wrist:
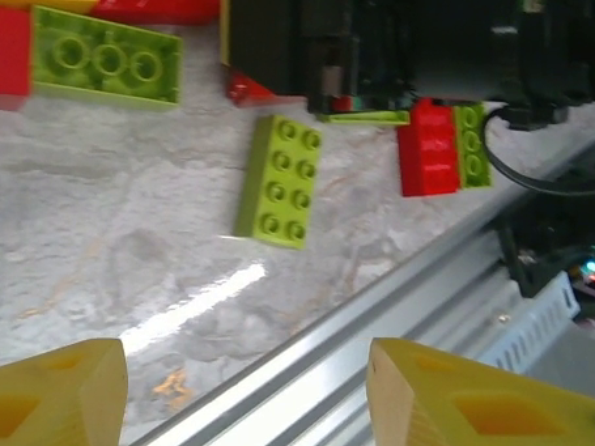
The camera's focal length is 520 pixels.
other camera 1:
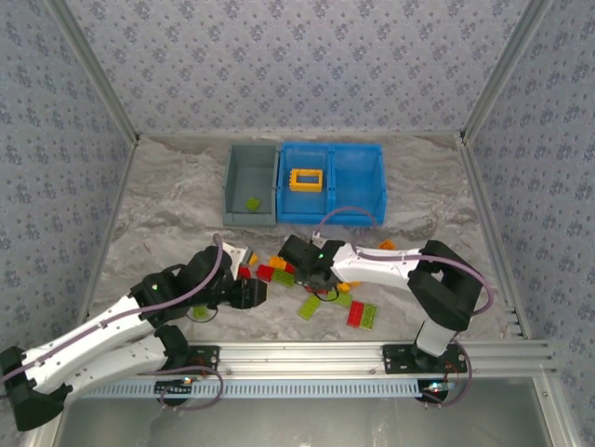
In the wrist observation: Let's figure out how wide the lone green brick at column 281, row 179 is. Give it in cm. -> Roughly 3.7 cm
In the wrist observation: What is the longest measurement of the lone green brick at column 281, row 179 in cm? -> Roughly 6.3 cm
